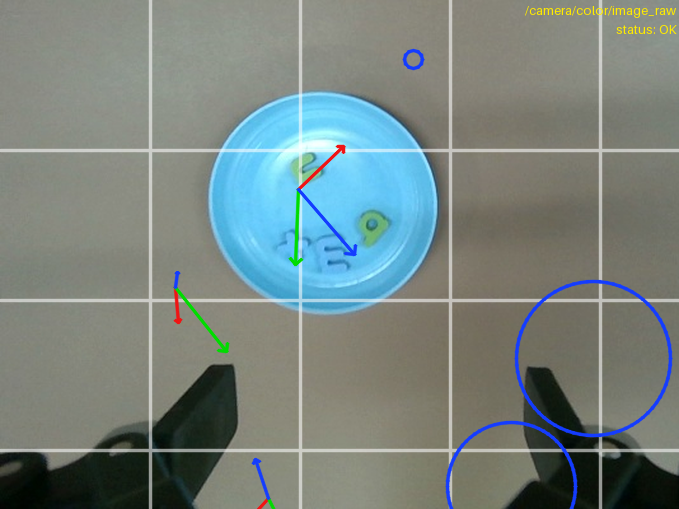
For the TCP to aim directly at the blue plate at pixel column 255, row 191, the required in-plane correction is 13.2 centimeters to the left and 5.3 centimeters up.
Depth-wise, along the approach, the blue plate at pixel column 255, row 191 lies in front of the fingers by 28.9 centimeters.
